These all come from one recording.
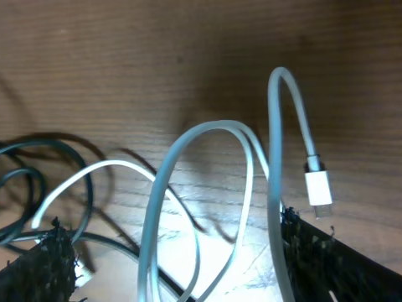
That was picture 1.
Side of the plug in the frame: right.
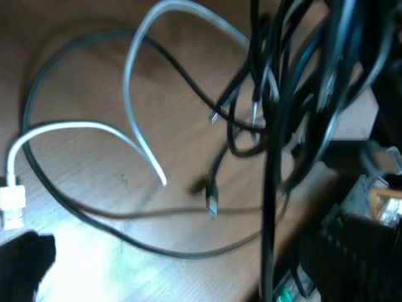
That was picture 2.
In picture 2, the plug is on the left.
